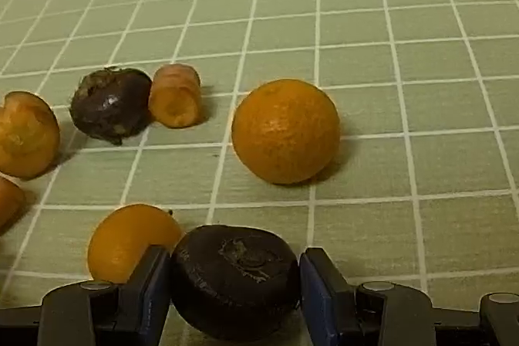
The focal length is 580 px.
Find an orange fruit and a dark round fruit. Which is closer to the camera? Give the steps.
Orange fruit: pixel (285, 127), depth ≈ 20.0 cm
Dark round fruit: pixel (234, 280), depth ≈ 12.7 cm
Compare the depths: 12.7 < 20.0
Closer to the camera: dark round fruit
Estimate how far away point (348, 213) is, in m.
0.20
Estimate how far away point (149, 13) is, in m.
0.34
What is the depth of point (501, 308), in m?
0.08
